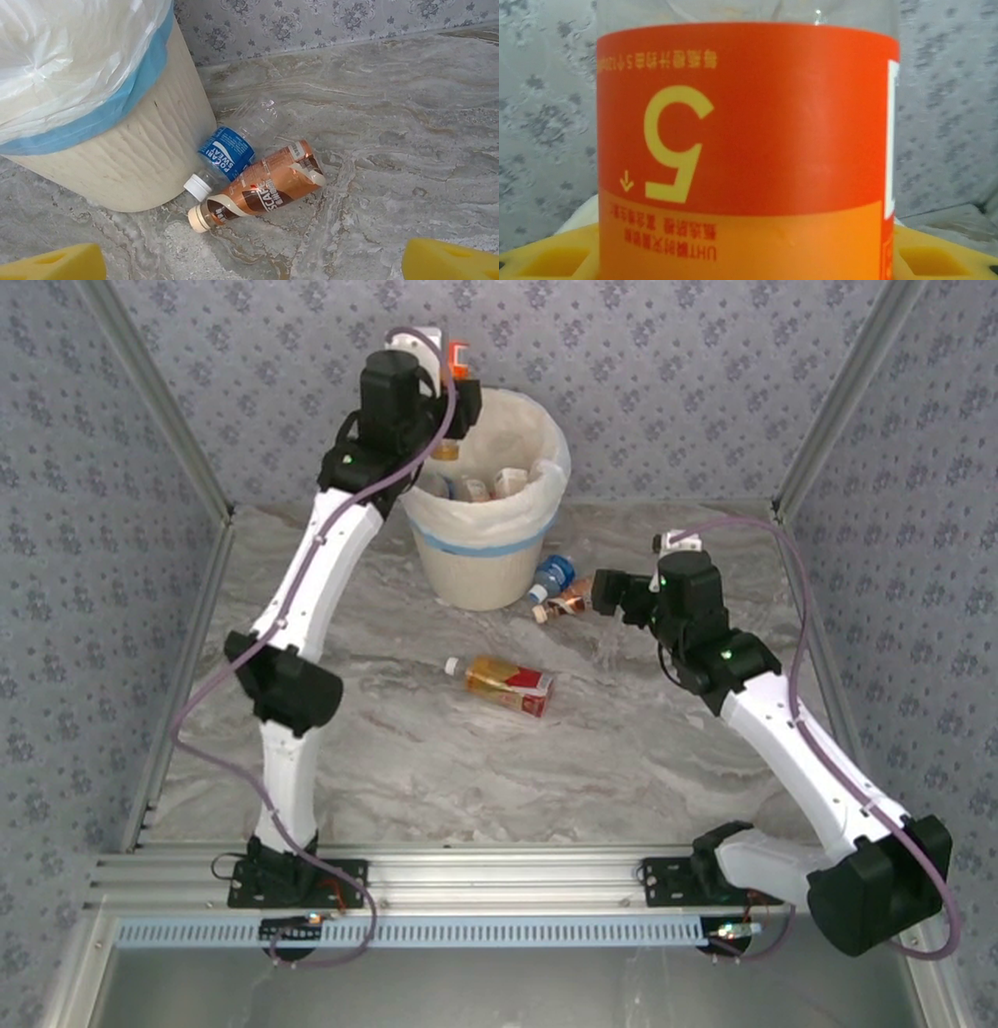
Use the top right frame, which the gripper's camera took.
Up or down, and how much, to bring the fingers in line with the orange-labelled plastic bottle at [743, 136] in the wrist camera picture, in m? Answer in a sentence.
Relative to where the jaws point in the wrist view, the orange-labelled plastic bottle at [743, 136] is 0.048m up.
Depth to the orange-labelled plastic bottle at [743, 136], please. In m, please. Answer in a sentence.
The estimated depth of the orange-labelled plastic bottle at [743, 136] from the camera is 0.046m.
